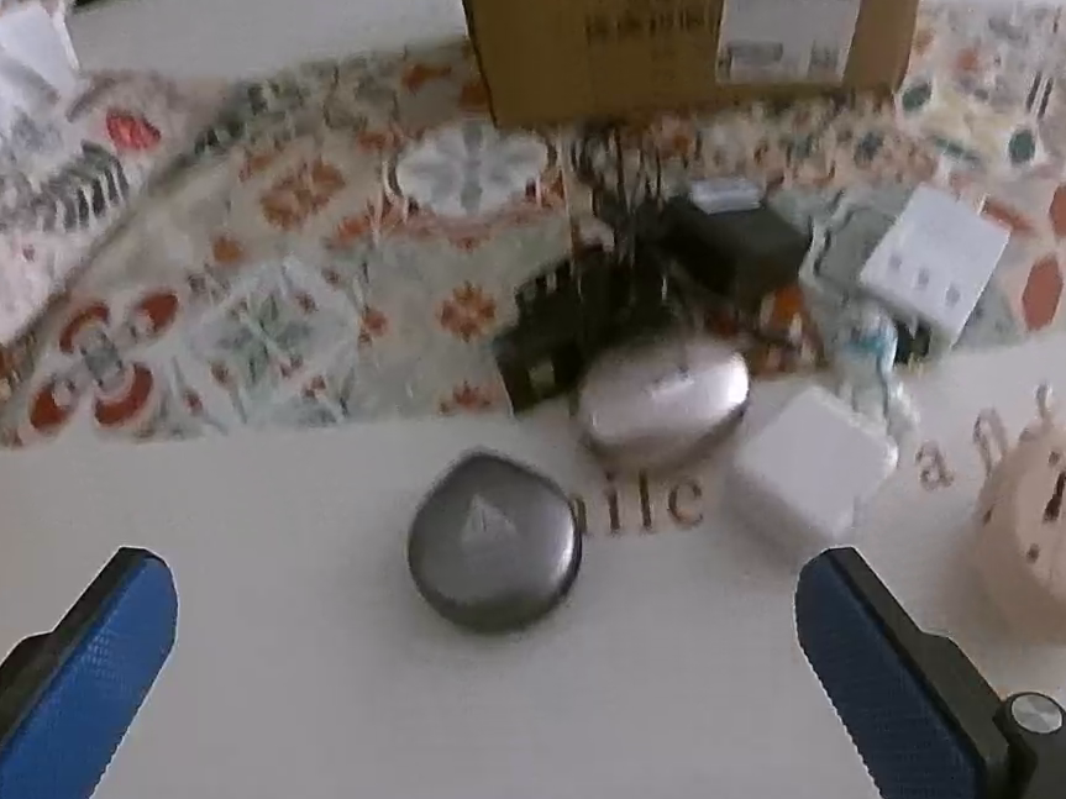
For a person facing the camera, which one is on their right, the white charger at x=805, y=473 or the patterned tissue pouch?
the patterned tissue pouch
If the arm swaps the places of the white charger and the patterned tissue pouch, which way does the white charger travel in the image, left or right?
left
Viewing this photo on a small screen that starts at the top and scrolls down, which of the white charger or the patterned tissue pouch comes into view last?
the white charger
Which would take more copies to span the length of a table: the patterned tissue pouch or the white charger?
the white charger
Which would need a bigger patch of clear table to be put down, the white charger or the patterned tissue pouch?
the patterned tissue pouch
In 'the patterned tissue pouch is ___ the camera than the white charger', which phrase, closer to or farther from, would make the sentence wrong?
closer to
